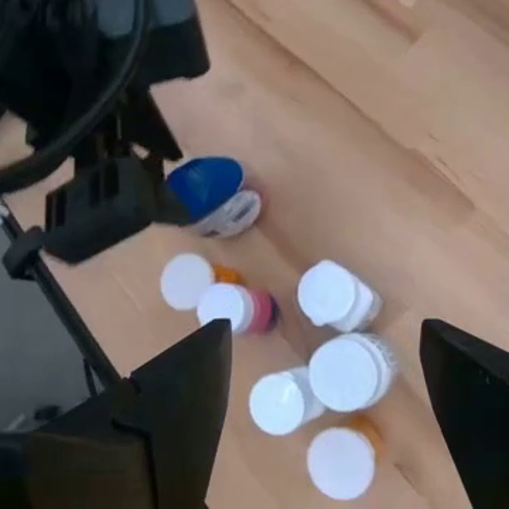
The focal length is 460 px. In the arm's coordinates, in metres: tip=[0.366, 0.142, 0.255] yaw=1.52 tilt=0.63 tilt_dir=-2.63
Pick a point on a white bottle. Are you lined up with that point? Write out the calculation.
White bottle: pixel (340, 303)
Spot straight below the gripper: (428, 336)
Offset right in the image ~ -0.047 m
Offset up in the image ~ 0.021 m
Image right, in the arm's axes = (cos(yaw), sin(yaw)) = (cos(1.52), sin(1.52)) = (0.051, 0.999)
Image up, in the arm's axes = (-sin(yaw), cos(yaw)) = (-0.999, 0.051)
Move = offset right * image right + offset up * image up = -0.047 * (0.051, 0.999) + 0.021 * (-0.999, 0.051) = (-0.023, -0.046) m
Target = tip + move = (0.366, 0.142) + (-0.023, -0.046) = (0.343, 0.096) m
Distance to move = sqrt((-0.023)**2 + (-0.046)**2) = 0.051 m
Lined up (within 0.02 m)? 0.051 >= 0.02, so no
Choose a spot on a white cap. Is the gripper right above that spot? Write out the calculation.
White cap: pixel (340, 453)
Spot straight below the gripper: (428, 336)
Offset right in the image ~ -0.053 m
Offset up in the image ~ -0.076 m
Image right, in the arm's axes = (cos(yaw), sin(yaw)) = (cos(1.52), sin(1.52)) = (0.051, 0.999)
Image up, in the arm's axes = (-sin(yaw), cos(yaw)) = (-0.999, 0.051)
Move = offset right * image right + offset up * image up = -0.053 * (0.051, 0.999) + (-0.076) * (-0.999, 0.051) = (0.073, -0.057) m
Target = tip + move = (0.366, 0.142) + (0.073, -0.057) = (0.439, 0.085) m
Distance to move = sqrt(0.073**2 + (-0.057)**2) = 0.093 m
Lined up (within 0.02 m)? 0.093 >= 0.02, so no
